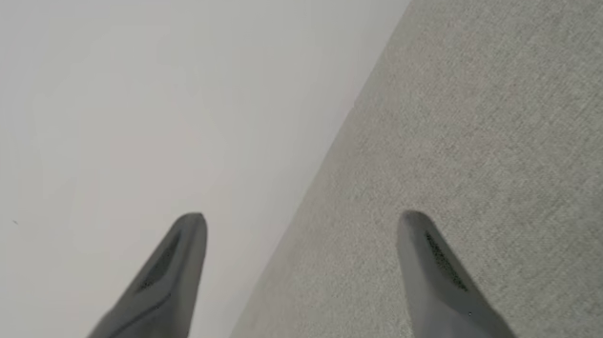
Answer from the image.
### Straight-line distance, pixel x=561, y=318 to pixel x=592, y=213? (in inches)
approximately 1.5 inches

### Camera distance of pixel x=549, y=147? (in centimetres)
approximately 19.0 centimetres

